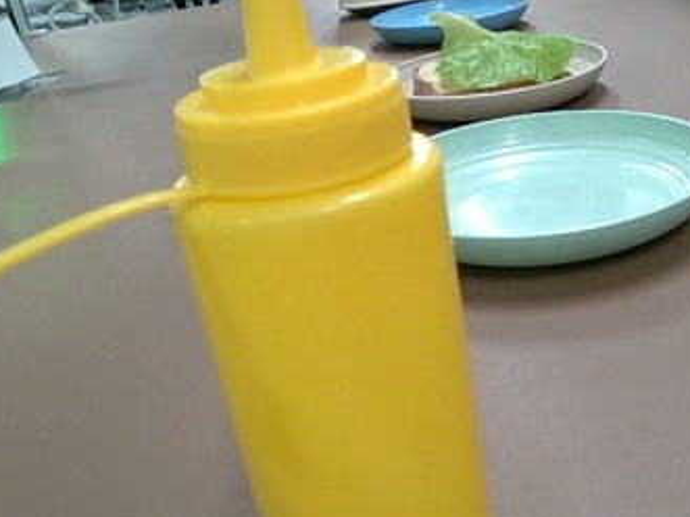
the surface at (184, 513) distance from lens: 27.5 cm
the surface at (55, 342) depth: 41.4 cm
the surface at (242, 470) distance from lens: 28.9 cm
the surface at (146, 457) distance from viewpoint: 30.8 cm
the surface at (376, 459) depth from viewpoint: 13.8 cm
